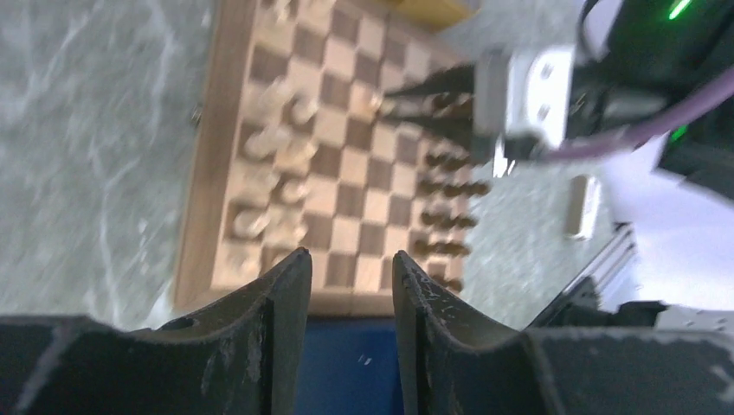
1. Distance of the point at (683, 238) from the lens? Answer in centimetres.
67.4
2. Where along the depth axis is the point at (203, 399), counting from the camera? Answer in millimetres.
57
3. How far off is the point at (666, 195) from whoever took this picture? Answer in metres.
0.668
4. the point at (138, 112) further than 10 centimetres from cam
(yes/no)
yes
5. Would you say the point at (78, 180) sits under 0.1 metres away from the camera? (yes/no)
no
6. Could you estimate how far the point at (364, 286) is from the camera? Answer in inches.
13.5
